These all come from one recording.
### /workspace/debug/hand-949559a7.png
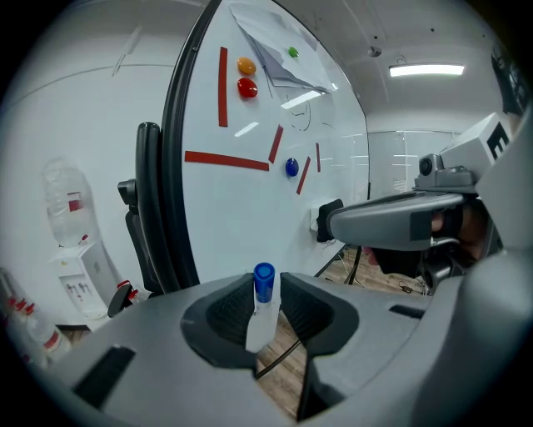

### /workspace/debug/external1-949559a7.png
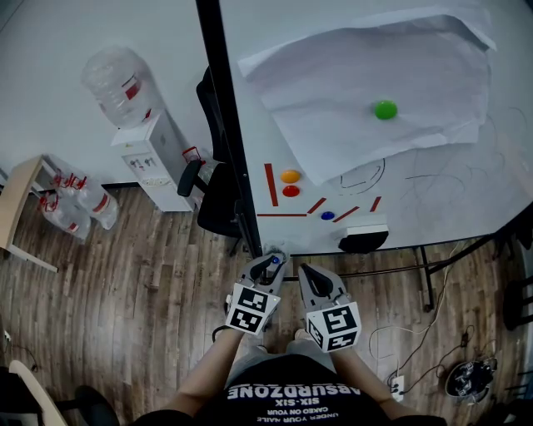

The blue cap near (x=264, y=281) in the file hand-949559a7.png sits 10.4 centimeters from the camera.
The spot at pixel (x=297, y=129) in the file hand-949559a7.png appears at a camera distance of 19.7 centimeters.
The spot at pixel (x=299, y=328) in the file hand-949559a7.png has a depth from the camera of 7.5 centimeters.
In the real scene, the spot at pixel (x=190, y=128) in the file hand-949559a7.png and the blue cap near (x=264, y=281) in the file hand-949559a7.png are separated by 16.2 centimeters, point to point.
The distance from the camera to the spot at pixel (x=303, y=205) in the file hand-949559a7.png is 23.6 centimeters.
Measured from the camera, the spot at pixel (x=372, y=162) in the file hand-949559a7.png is 210.5 centimeters away.
